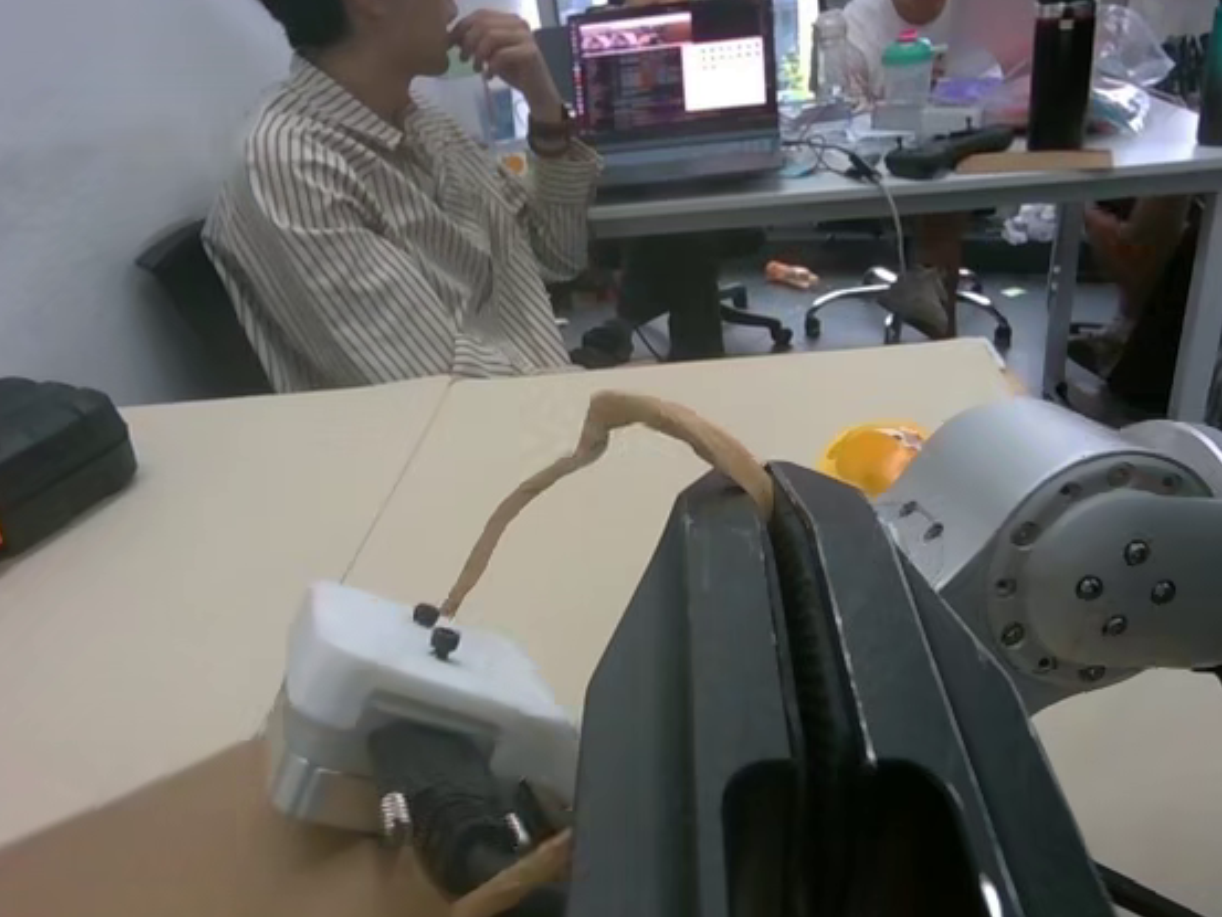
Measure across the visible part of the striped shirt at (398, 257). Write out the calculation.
Real span ≈ 37.2 cm
Edge pixels: (216, 201), (550, 304)
Span in the image = √((550 − 216)² + (304 − 201)²) = 350 px
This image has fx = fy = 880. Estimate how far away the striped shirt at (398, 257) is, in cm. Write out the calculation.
Depth = focal length × real span ÷ span in the image = 880 × 37.2 ÷ 350 = 93.5 cm
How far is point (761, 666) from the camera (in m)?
0.063
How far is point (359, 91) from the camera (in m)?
0.917
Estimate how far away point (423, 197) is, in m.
0.922
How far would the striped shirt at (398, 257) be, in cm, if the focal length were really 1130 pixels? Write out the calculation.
Depth = focal length × real span ÷ span in the image = 1130 × 37.2 ÷ 350 = 120.1 cm
